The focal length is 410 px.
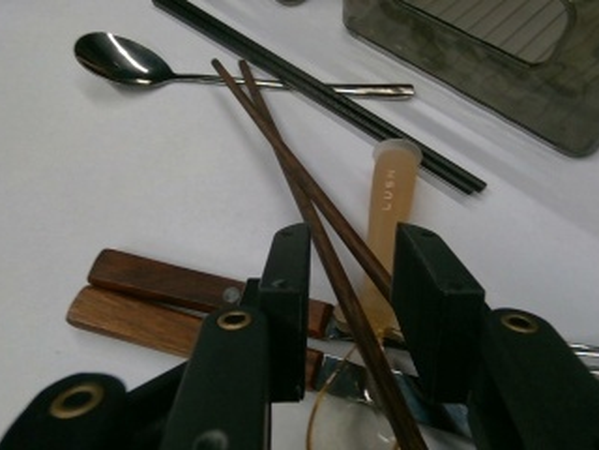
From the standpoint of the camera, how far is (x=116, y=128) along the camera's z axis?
21.6 cm

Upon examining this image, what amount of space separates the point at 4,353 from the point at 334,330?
129mm

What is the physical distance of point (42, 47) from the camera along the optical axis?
0.261 m

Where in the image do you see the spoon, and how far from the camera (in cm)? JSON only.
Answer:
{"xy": [116, 57], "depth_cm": 22.5}

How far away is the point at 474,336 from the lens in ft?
0.233

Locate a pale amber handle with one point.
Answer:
(388, 214)

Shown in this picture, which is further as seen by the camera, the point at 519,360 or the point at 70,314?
the point at 70,314

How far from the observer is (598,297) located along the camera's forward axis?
149 mm

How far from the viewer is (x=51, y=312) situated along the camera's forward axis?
16.7cm

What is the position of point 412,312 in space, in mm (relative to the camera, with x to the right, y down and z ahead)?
(24, 18, 84)

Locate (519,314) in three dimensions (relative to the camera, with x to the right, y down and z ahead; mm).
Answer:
(38, 15, 68)

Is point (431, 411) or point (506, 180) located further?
point (506, 180)

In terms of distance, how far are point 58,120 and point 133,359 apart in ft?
0.478

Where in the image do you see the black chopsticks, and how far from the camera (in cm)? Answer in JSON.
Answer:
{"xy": [328, 96], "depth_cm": 21.0}

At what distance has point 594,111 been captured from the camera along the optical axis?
158 mm

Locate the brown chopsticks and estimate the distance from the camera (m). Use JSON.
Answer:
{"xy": [291, 158], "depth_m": 0.187}

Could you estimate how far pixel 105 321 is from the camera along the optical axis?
151 mm

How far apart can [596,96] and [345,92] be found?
0.361ft

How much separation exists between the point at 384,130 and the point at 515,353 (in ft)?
0.494

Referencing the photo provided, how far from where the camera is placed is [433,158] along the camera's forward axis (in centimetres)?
18.3

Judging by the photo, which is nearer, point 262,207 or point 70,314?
point 70,314
